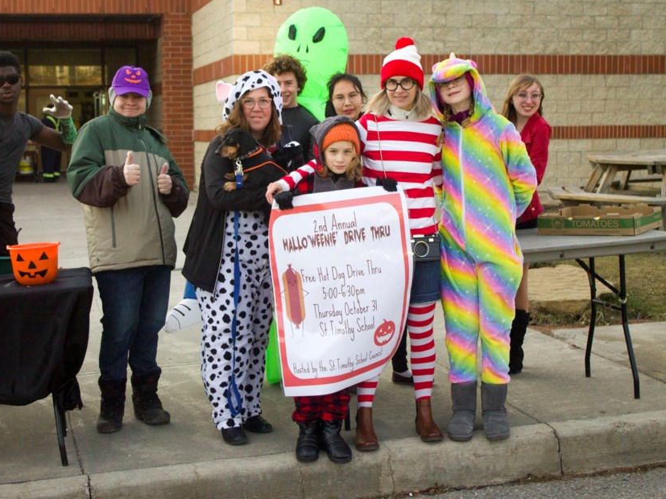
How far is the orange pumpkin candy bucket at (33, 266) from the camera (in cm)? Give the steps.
Endpoints: (7, 248), (58, 248)
Physical size ≈ 24.5 cm
Size in the image = 58 - 7 = 51 px
Focal length ≈ 900 px
Depth = focal length × physical size / size in the image = 900 × 24.5 / 51 = 432.4 cm
